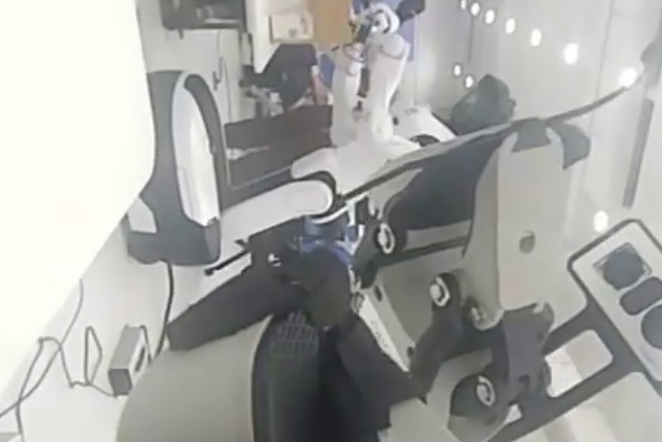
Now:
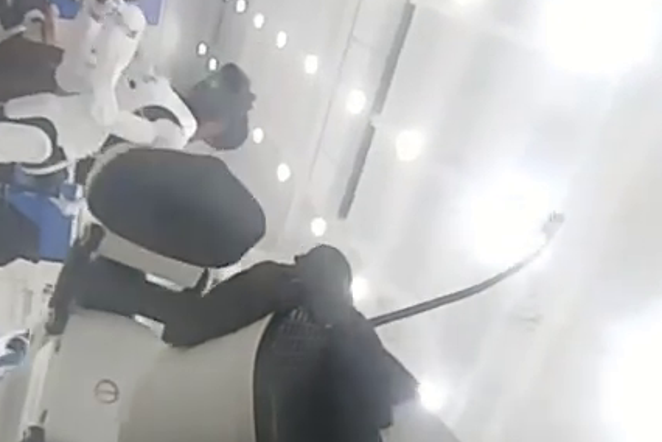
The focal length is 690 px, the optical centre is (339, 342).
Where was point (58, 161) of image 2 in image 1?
[339, 207]
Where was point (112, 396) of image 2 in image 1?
out of view
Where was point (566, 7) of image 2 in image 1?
out of view
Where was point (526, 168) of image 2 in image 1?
out of view
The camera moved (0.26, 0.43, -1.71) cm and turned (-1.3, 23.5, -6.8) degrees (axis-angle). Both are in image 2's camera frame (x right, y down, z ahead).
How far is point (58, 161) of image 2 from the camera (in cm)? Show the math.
In image 1: (339, 207)
Lens distortion: small
With the camera's turn undone = (339, 207) rotated by (1.3, -23.5, 6.8) degrees = (58, 161)
Parallax in x = 58 − 58 = 0 px, too small to triangulate
Depth by eye ≈ 260.0 cm
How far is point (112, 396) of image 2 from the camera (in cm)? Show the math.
In image 1: out of view, so can't triangulate
Depth by eye ≈ 23.8 cm
